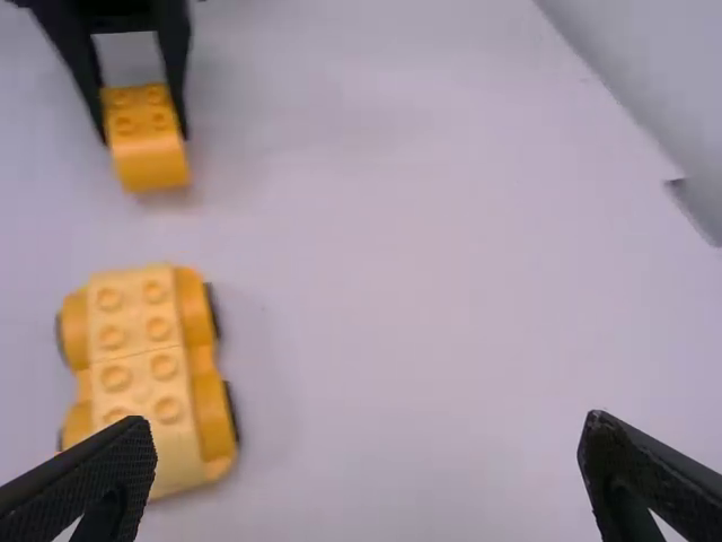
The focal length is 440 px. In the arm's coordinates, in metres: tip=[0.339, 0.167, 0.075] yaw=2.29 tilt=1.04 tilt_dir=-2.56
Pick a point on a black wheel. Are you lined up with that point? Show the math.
Black wheel: pixel (229, 395)
Going straight down, the gripper lands at: (306, 497)
Error right in the image ≈ -0.036 m
Error up in the image ≈ 0.037 m
Image right, in the arm's axes = (cos(yaw), sin(yaw)) = (cos(2.29), sin(2.29)) = (-0.659, 0.752)
Image up, in the arm's axes = (-sin(yaw), cos(yaw)) = (-0.752, -0.659)
Move = error right * image right + error up * image up = -0.036 * (-0.659, 0.752) + 0.037 * (-0.752, -0.659) = (-0.004, -0.051) m
Goal = tip + move = (0.339, 0.167) + (-0.004, -0.051) = (0.335, 0.116) m
Distance to move = sqrt((-0.004)^2 + (-0.051)^2) = 0.051 m
Lined up (within 0.02 m)? 0.051 >= 0.02, so no
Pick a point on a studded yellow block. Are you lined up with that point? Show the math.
Studded yellow block: pixel (143, 136)
Going straight down, the gripper lands at: (306, 497)
Error right in the image ≈ -0.094 m
Error up in the image ≈ 0.153 m
Image right, in the arm's axes = (cos(yaw), sin(yaw)) = (cos(2.29), sin(2.29)) = (-0.659, 0.752)
Image up, in the arm's axes = (-sin(yaw), cos(yaw)) = (-0.752, -0.659)
Move = error right * image right + error up * image up = -0.094 * (-0.659, 0.752) + 0.153 * (-0.752, -0.659) = (-0.053, -0.172) m
Goal = tip + move = (0.339, 0.167) + (-0.053, -0.172) = (0.286, -0.005) m
Distance to move = sqrt((-0.053)^2 + (-0.172)^2) = 0.180 m
Lined up (within 0.02 m)? 0.180 >= 0.02, so no
